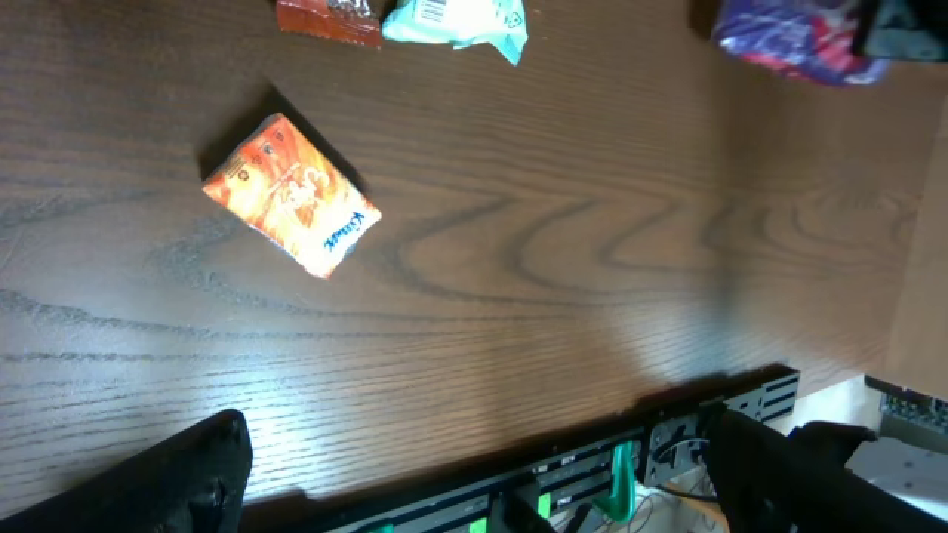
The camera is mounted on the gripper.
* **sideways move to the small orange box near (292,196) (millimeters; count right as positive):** -91
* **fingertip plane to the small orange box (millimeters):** 158
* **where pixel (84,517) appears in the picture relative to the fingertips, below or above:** below
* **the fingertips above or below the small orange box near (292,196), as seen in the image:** below
